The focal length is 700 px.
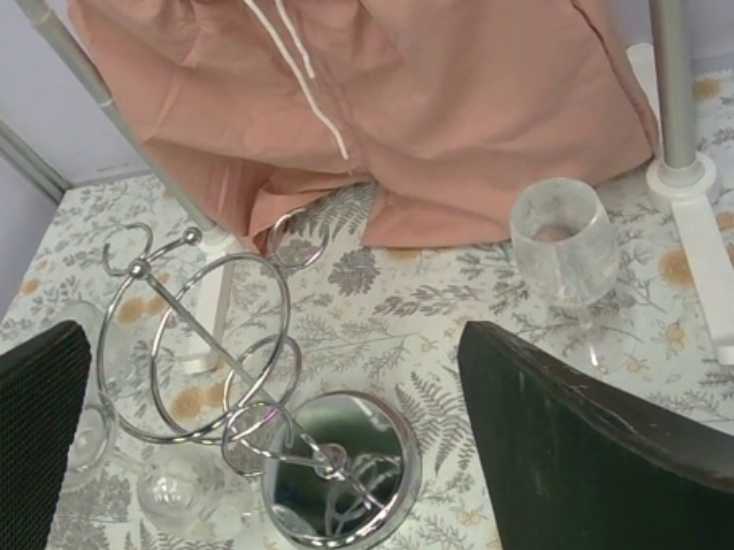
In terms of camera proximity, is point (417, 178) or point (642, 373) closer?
point (642, 373)

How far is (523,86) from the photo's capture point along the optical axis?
0.526m

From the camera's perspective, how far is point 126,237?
94.8 centimetres

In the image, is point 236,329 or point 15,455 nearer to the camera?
point 15,455

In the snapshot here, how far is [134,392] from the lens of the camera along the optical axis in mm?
776

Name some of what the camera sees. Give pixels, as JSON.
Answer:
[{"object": "stemmed glass", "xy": [562, 247]}]

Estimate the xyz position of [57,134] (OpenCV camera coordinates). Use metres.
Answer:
(-0.471, -0.213, 1.004)

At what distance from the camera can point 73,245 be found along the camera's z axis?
98.5 cm

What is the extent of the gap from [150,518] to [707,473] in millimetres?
687

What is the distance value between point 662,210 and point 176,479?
52.9 cm

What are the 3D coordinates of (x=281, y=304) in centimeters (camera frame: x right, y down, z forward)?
(-9.6, 3.2, 77.2)

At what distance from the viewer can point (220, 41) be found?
1.918 feet

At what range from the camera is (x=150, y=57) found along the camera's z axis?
623 mm

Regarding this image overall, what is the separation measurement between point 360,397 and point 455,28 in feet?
1.114

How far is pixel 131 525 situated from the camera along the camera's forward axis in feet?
2.228

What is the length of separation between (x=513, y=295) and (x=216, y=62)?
34.8 centimetres

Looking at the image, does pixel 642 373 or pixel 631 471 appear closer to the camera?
pixel 631 471

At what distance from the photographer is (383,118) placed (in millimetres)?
623
